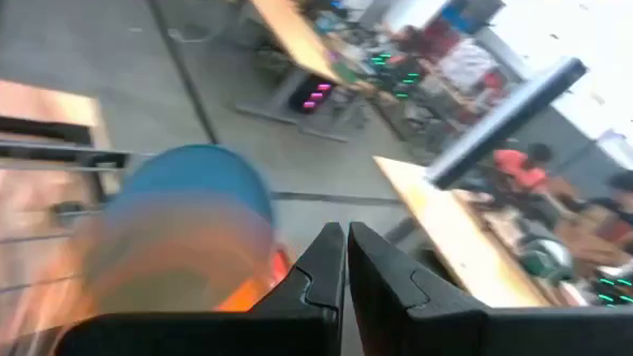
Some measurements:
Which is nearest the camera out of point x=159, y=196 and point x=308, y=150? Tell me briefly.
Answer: Going with point x=159, y=196.
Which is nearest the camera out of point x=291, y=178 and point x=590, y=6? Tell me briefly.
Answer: Going with point x=291, y=178.
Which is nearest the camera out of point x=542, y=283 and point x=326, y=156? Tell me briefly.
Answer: Going with point x=542, y=283.
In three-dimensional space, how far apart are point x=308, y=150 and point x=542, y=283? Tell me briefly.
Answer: The distance is about 6.6 ft.
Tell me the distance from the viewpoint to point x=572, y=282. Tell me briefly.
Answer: The depth is 7.4 ft.
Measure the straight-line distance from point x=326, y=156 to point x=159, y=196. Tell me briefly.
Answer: My estimate is 9.5 ft.
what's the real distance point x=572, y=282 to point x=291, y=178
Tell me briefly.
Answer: Best guess: 6.7 ft.
